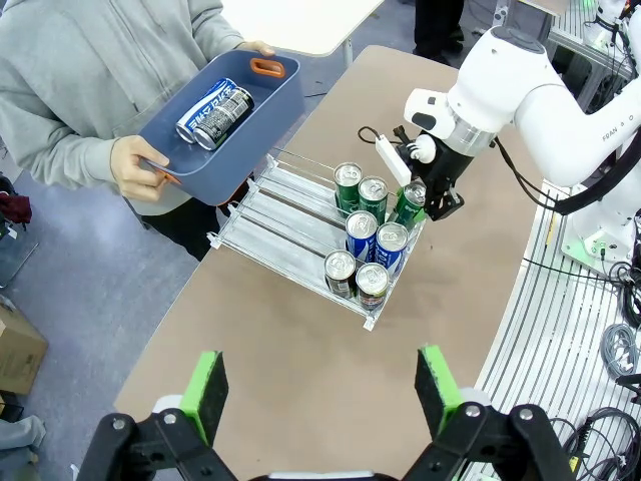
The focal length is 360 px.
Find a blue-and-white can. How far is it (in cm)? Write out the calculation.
Pixel: (393, 235)
Endpoints: (377, 245), (404, 252)
Span in the image = √((404 − 377)² + (252 − 245)²) = 28 px
Physical span ≈ 4.5 cm
Depth = focal length × physical span / span in the image = 360 × 4.5 / 28 = 57.9 cm
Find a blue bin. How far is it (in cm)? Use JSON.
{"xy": [210, 175], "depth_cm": 50.8}
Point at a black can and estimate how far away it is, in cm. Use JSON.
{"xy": [216, 125], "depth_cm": 56.5}
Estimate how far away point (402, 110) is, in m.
0.859
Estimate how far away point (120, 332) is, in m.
1.609
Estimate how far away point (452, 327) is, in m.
0.629
